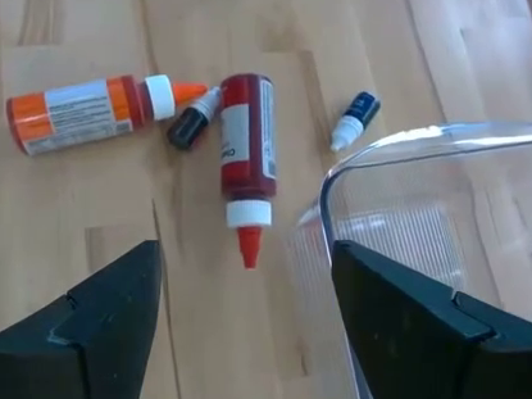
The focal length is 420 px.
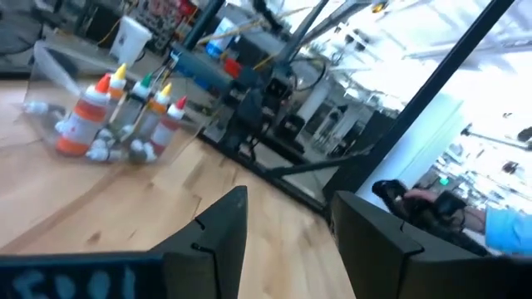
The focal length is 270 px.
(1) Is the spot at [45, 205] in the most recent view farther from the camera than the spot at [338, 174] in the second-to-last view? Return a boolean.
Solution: True
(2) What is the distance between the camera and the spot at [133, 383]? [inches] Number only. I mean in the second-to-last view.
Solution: 3.1
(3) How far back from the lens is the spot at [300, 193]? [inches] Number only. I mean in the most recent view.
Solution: 24.4
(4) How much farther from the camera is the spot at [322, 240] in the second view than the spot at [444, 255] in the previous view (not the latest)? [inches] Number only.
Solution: 7.8
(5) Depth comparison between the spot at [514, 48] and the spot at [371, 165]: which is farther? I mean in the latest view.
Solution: spot at [514, 48]
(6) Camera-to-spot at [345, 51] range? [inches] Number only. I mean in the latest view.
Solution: 144.5
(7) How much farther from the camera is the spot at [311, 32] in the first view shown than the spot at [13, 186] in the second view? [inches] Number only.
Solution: 2.9
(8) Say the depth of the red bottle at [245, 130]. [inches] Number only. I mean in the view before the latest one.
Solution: 9.9
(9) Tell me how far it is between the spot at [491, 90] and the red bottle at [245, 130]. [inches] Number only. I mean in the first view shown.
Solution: 8.4
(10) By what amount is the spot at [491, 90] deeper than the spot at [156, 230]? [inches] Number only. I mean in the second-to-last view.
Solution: 3.7
